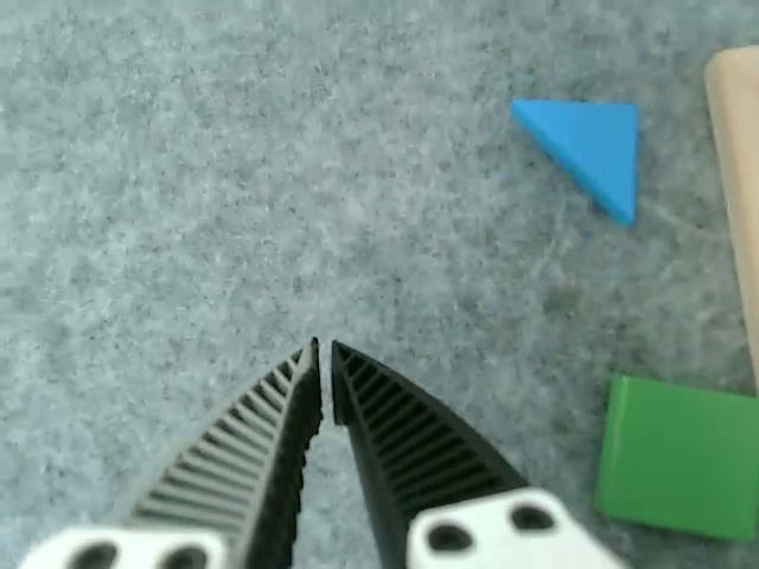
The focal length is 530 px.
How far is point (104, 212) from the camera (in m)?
0.180
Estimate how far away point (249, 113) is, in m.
0.179
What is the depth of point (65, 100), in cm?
19.1
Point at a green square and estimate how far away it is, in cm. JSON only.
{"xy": [681, 445], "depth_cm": 13.2}
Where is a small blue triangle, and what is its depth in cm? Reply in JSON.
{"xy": [588, 136], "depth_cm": 14.9}
